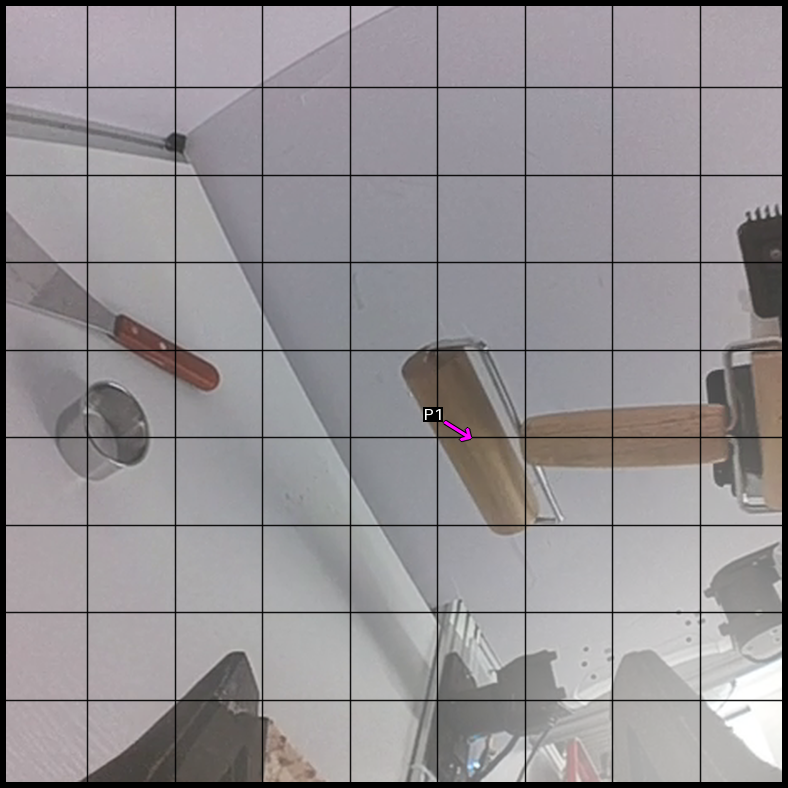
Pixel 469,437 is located seven inches from the end effector's fingertips.
